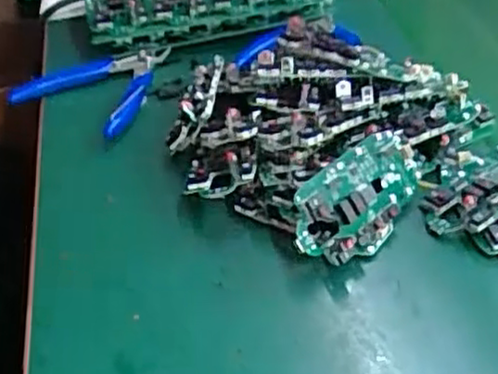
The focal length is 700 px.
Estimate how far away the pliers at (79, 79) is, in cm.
53.4
